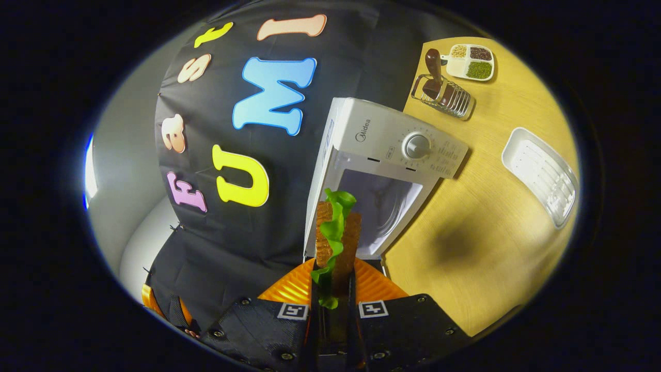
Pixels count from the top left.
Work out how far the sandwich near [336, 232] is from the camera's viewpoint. Roughly 10.8 cm
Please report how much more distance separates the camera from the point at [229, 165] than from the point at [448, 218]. Roughly 35.2 cm
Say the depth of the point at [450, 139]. Roughly 19.8 cm
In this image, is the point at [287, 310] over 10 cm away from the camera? No
